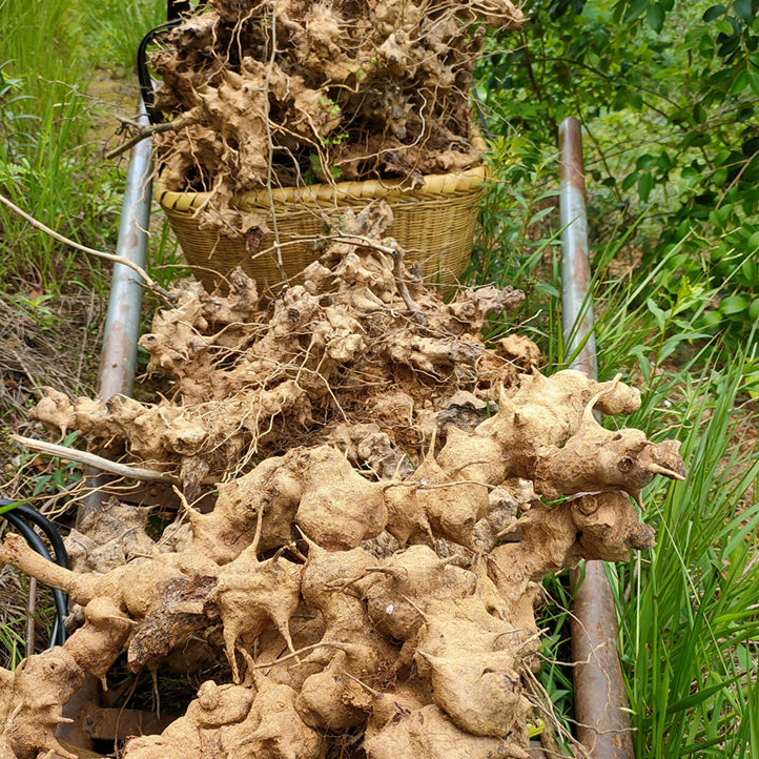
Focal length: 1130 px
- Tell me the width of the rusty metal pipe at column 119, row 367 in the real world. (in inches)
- 1.7 inches
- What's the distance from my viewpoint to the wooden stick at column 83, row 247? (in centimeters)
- 136.8 centimeters
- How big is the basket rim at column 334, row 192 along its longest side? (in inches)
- 17.5 inches
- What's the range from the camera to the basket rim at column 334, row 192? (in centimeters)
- 150.9 centimeters
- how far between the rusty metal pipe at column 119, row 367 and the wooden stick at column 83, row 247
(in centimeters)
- 19.5 centimeters
